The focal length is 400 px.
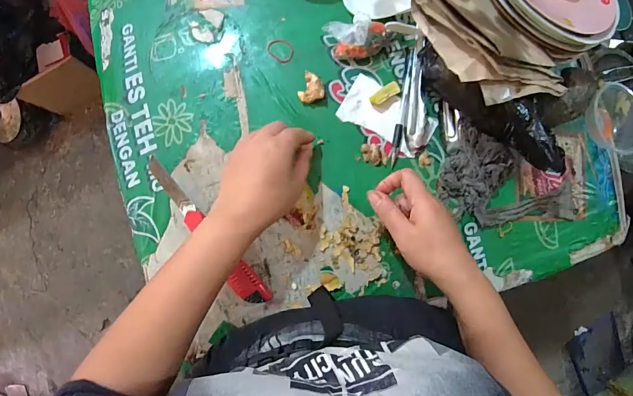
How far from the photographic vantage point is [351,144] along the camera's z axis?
499 millimetres

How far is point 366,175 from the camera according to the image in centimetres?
49.7

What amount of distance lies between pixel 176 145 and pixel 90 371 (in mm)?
304

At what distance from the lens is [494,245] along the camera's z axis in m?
0.489

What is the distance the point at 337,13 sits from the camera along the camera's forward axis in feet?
1.627

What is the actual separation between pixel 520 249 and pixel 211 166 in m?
0.427

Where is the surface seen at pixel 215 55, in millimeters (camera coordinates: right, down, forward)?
(-131, -193, 498)

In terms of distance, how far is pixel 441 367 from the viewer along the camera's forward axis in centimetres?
24.2

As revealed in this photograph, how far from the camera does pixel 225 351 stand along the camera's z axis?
0.395m

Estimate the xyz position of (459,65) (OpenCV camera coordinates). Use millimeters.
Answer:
(147, -136, 373)

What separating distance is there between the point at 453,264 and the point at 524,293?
4.090 feet

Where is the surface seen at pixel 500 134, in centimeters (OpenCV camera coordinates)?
(23.1, -8.4, 45.8)

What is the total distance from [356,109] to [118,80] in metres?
0.332

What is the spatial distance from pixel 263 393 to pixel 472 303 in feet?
0.769

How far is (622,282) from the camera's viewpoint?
131.6cm

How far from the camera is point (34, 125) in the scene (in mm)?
1213

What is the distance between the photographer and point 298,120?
0.501 metres
